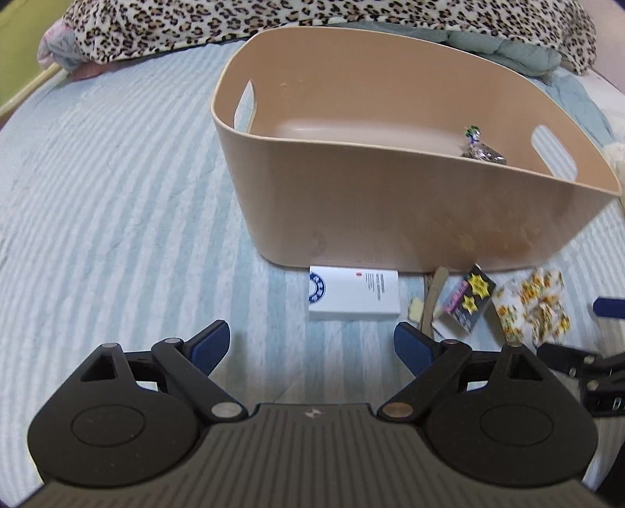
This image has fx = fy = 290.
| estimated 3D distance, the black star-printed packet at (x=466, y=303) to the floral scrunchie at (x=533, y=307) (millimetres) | 54 |
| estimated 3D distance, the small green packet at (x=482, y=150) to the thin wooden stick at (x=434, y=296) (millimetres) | 187 |
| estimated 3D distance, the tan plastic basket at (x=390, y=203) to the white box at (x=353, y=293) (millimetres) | 69 |
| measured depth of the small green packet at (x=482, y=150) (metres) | 0.26 |
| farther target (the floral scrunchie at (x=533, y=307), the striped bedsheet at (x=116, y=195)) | striped bedsheet |
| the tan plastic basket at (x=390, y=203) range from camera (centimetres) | 13 |
